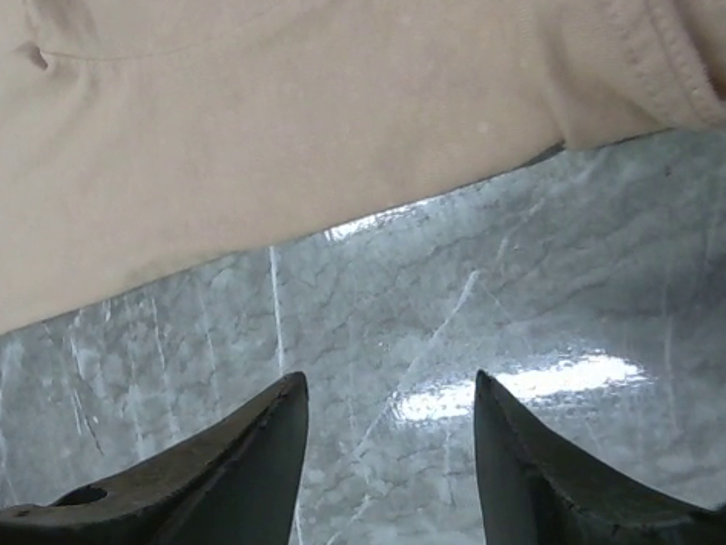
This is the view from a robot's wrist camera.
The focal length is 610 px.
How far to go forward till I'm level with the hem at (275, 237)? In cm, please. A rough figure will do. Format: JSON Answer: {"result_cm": 8}
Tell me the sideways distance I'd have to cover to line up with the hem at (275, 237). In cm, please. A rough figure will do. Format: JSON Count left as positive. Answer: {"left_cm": 5}
